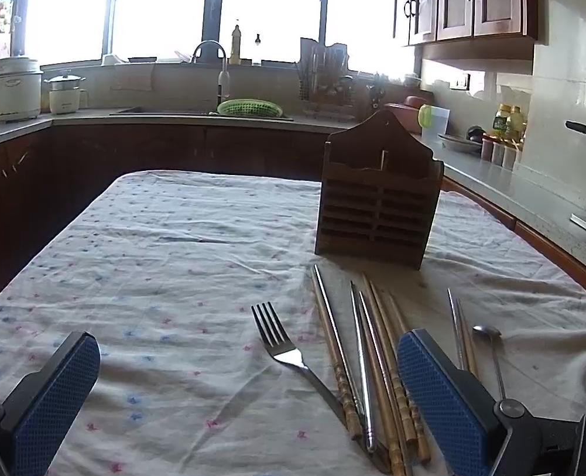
Input: Is point 257,68 further away from the camera than point 294,144? Reply YES or NO.
Output: YES
Input: Is point 127,48 nearer to the camera than point 503,411, or the other way round? Answer in a sentence.
Output: It's point 503,411.
Input: Depth estimate for point 112,151, please. In m, please. Tell me briefly.
Output: Approximately 1.34 meters.
Input: Which one is farther, camera-wise: point 469,213 or point 143,215? Tell me briefly.
Output: Probably point 469,213.
Input: How far is point 469,213 located from point 294,144? In m, please. Answer in a sentence.
Output: The distance is about 0.90 meters.
Input: In three-dimensional space, how far apart are point 112,151 and point 257,68? In m, please. Answer in a sentence.
Output: It comes to 0.89 meters.
